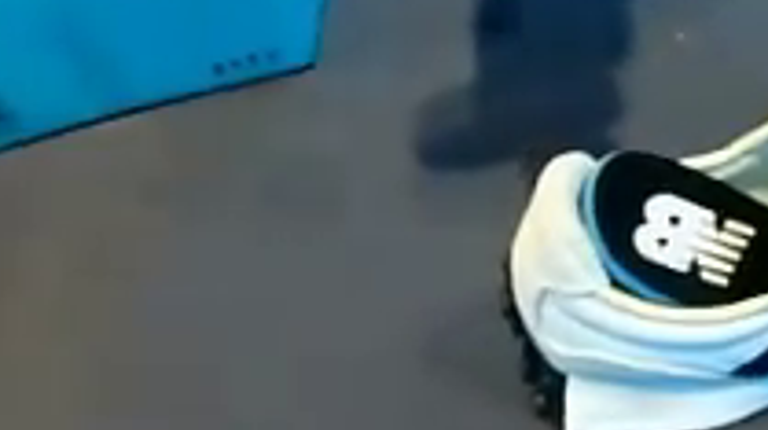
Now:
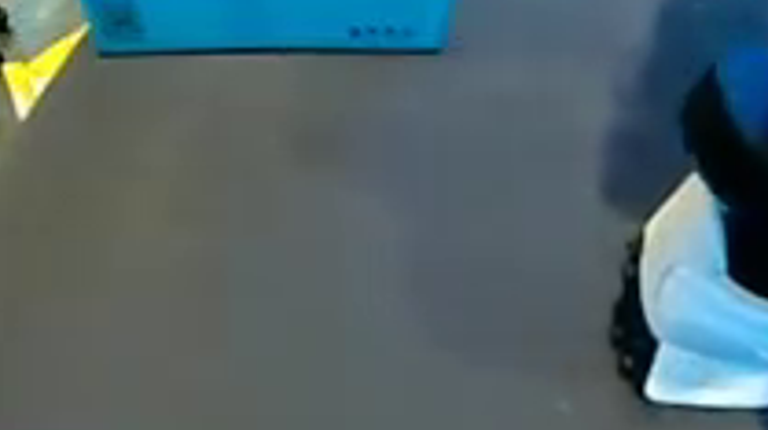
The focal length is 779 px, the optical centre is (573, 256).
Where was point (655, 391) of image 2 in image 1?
[577, 429]
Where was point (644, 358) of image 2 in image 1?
[556, 394]
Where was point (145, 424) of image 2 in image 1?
out of view
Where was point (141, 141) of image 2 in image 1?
[30, 240]
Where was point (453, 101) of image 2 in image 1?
[332, 120]
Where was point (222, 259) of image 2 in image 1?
[112, 358]
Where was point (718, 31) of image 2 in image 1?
out of view
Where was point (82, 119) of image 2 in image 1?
out of view
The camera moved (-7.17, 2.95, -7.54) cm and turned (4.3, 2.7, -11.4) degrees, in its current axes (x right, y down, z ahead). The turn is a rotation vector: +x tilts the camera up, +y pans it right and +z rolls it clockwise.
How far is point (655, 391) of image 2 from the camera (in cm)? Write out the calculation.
Match in image 1: (577, 429)
Lens distortion: small
Without the rotation = (577, 429) rotated by (-4.3, -2.7, 11.4) degrees = (499, 485)
Parallax in x = 499 - 655 = -156 px
Pixels from centre = 499 - 573 = -74 px
Depth = (focal length · move right - pixels from centre · move ahead) / parallax = (779 · (-7.17) - (-74) · (-7.54)) / (-156) = (-5585.43 - 557.96) / (-156) = -6143.39 / (-156) = 39.4 cm
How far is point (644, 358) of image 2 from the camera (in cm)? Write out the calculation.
Match in image 1: (556, 394)
Lens distortion: small
Without the rotation = (556, 394) rotated by (-4.3, -2.7, 11.4) degrees = (485, 445)
Parallax in x = 485 - 644 = -159 px
Pixels from centre = 485 - 573 = -88 px
Depth = (focal length · move right - pixels from centre · move ahead) / parallax = (779 · (-7.17) - (-88) · (-7.54)) / (-159) = (-5585.43 - 663.52) / (-159) = -6248.95 / (-159) = 39.3 cm
